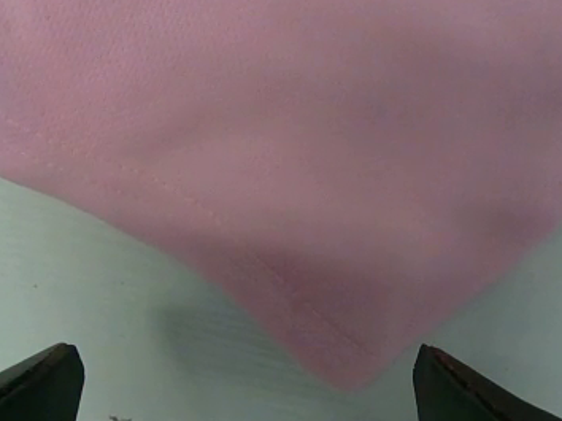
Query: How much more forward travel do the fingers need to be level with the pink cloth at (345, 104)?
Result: That'd be 0.046 m.
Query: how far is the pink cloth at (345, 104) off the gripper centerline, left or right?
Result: Should be 0.023 m right.
